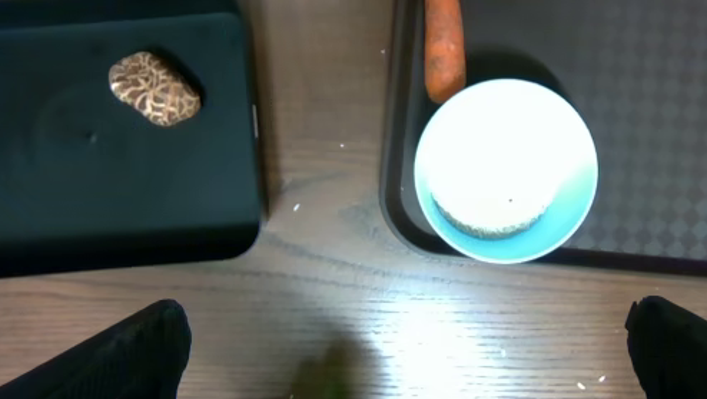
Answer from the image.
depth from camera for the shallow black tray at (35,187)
34.8 centimeters
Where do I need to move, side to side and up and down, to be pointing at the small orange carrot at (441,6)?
Right by 2.2 centimeters / up by 2.4 centimeters
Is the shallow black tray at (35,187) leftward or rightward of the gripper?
Left
